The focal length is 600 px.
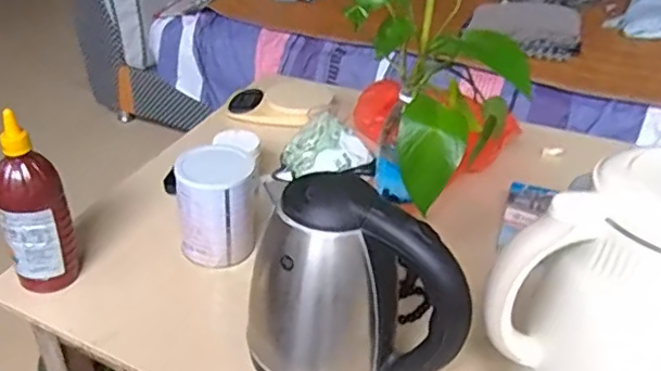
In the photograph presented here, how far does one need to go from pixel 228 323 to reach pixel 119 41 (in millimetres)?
1462

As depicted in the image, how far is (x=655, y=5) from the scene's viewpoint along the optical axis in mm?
1808

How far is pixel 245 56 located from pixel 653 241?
5.345 feet

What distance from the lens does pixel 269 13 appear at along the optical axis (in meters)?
2.050

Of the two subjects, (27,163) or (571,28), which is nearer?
(27,163)

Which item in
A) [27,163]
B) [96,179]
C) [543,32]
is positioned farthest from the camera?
[96,179]

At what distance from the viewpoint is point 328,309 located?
1.957 feet

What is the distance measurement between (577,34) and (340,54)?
1.968 feet

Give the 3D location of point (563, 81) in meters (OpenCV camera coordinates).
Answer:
(0.529, -0.240, 1.554)

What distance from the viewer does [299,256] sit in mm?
569

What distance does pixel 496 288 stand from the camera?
475 millimetres

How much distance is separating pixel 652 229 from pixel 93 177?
79.55 inches

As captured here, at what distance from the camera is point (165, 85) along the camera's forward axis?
206.4 cm

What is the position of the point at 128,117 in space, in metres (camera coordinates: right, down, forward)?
(-0.759, -0.257, 2.186)

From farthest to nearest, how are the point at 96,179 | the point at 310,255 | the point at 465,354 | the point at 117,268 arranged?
the point at 96,179 > the point at 117,268 > the point at 465,354 > the point at 310,255

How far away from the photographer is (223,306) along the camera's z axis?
2.734 feet

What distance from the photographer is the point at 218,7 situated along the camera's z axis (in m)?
1.999

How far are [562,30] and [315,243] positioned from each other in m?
1.385

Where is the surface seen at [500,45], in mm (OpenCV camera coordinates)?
(144, -123, 572)

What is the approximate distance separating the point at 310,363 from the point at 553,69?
119.7 centimetres

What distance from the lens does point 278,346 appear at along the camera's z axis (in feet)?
2.036

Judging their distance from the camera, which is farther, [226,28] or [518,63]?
[226,28]

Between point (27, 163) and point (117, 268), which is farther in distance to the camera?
point (117, 268)
